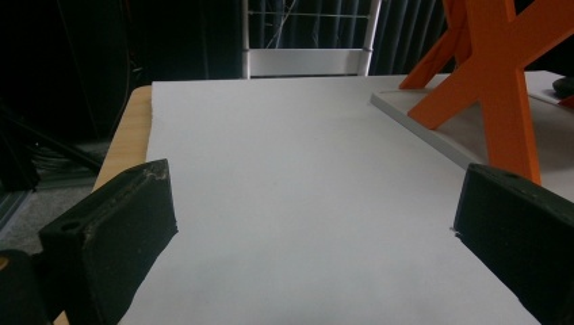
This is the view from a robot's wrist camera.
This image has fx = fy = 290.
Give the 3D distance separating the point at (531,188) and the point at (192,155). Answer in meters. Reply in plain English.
Straight-line distance, the point at (531,188) to the point at (192,155): 0.23 m.

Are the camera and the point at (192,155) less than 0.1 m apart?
nope

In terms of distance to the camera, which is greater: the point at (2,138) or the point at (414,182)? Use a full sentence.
Measured from the camera, the farther of the point at (2,138) and the point at (414,182) is the point at (2,138).

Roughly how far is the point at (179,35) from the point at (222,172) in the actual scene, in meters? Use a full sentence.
The distance separating the point at (179,35) and the point at (222,172) is roughly 1.56 m.

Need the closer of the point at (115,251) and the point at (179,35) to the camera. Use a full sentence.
In the comparison between the point at (115,251) and the point at (179,35), the closer to the camera is the point at (115,251).

